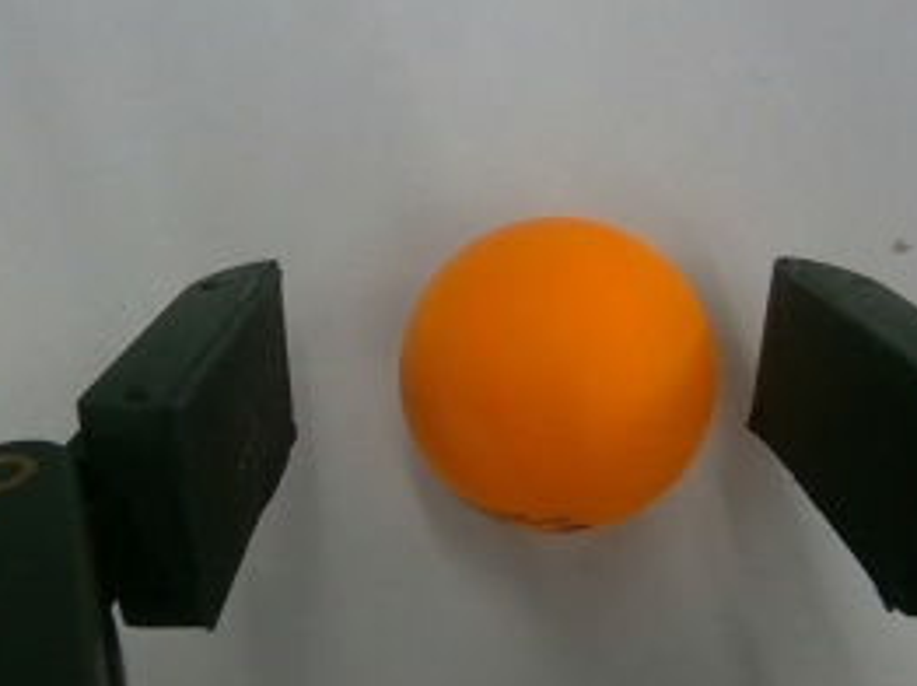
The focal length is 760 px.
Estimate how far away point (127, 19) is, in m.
0.132
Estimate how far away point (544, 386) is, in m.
0.085
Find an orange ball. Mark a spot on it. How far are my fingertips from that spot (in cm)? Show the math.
Where the fingertips would meet: at (531, 373), depth ≈ 11.2 cm
Orange ball: at (558, 372), depth ≈ 8.5 cm
Forward = object depth − fingertip depth = 8.5 − 11.2 = -2.7 cm
Right of the fingertips ≈ 0.1 cm
Down from the fingertips ≈ -0.2 cm
Total distance = √(forward² + right² + down²) = √((-2.7)² + 0.1² + (-0.2)²) = 2.7 cm
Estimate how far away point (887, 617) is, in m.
0.111
